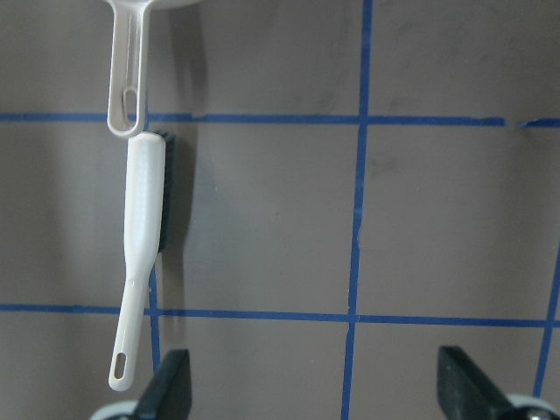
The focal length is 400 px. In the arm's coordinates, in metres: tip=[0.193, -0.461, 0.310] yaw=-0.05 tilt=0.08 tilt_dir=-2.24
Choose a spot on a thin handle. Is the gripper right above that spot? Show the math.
Thin handle: pixel (127, 85)
Where the gripper would land: (306, 216)
Gap right in the picture ~ -0.172 m
Gap up in the picture ~ 0.142 m
Picture right, in the arm's axes = (cos(yaw), sin(yaw)) = (cos(-0.05), sin(-0.05)) = (0.999, -0.050)
Picture up, in the arm's axes = (-sin(yaw), cos(yaw)) = (0.050, 0.999)
Move = gap right * picture right + gap up * picture up = -0.172 * (0.999, -0.050) + 0.142 * (0.050, 0.999) = (-0.165, 0.150) m
New position = tip + move = (0.193, -0.461) + (-0.165, 0.150) = (0.028, -0.311) m
Distance to move = sqrt((-0.165)**2 + 0.150**2) = 0.223 m
Lined up (within 0.02 m)? 0.223 >= 0.02, so no
